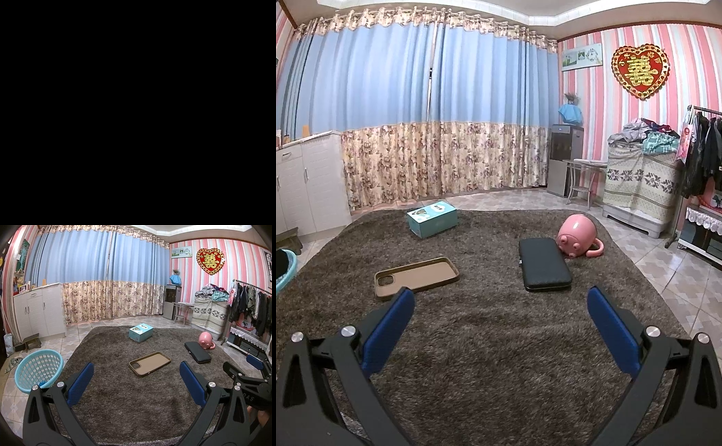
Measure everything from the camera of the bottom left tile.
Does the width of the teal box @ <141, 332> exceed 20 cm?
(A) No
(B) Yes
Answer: (A) No
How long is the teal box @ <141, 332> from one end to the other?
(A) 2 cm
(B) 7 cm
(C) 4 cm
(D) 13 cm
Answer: (D) 13 cm
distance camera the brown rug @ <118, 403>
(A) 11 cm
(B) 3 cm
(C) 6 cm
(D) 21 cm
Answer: (D) 21 cm
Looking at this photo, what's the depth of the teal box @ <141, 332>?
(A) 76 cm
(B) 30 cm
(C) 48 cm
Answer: (C) 48 cm
